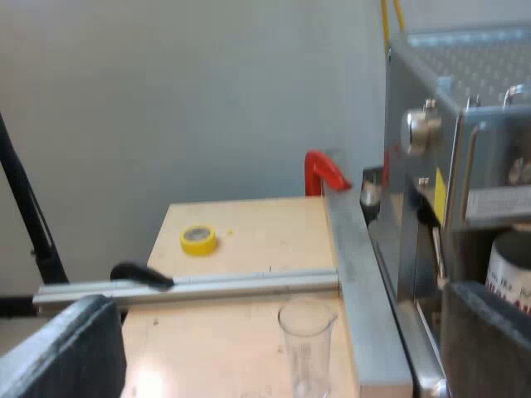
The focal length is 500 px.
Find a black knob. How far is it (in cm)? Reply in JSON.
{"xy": [137, 272], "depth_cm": 67.4}
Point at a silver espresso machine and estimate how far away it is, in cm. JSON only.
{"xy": [452, 99], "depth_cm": 36.5}
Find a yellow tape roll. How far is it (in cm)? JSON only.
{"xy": [199, 239], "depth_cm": 78.0}
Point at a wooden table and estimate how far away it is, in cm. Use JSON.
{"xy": [249, 232], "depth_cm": 82.0}
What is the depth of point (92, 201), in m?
1.090
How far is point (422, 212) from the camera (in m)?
0.516
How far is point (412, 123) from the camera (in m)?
0.423
